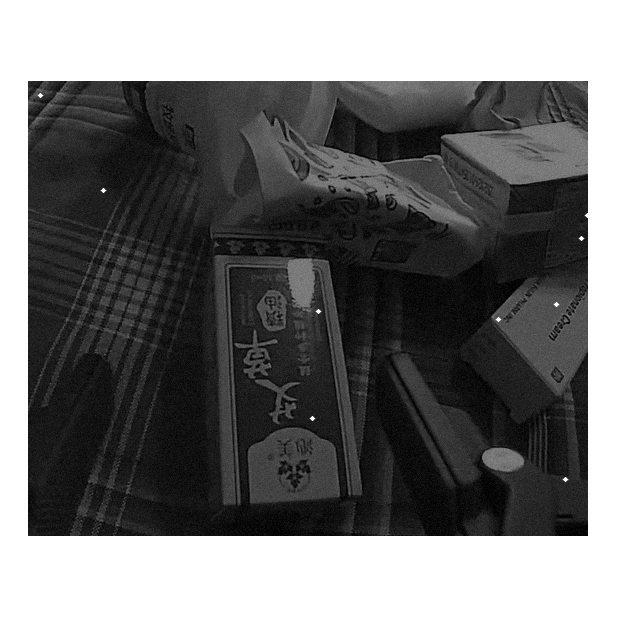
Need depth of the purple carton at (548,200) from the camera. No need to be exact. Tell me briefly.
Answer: Depth: 14 centimeters.
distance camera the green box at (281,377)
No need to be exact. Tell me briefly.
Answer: About 11 centimeters from the camera.
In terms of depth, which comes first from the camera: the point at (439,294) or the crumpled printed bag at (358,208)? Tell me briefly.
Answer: Closer: the crumpled printed bag at (358,208)
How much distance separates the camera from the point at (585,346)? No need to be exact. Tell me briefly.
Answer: Maybe 16 centimeters.
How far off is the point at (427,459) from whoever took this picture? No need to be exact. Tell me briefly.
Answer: The depth is 9 centimeters.
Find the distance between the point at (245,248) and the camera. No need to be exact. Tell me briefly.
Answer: That's 12 centimeters.
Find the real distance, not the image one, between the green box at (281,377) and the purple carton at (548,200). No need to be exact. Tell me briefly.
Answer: Around 10 centimeters.
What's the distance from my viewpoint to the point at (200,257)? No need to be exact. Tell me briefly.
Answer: Roughly 15 centimeters.
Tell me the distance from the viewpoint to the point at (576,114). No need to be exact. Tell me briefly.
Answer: Close to 30 centimeters.
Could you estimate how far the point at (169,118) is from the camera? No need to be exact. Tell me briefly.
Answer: Somewhere near 14 centimeters.
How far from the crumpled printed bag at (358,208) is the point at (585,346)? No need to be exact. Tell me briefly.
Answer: Roughly 10 centimeters.
